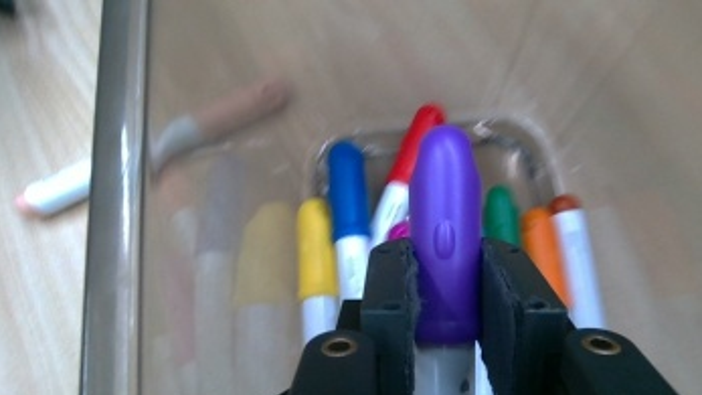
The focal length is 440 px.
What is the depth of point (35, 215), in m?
0.212
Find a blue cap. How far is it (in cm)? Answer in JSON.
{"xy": [346, 183], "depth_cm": 18.8}
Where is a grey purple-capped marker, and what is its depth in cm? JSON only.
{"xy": [446, 203], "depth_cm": 9.8}
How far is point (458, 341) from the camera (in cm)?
8.8
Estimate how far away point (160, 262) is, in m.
0.208
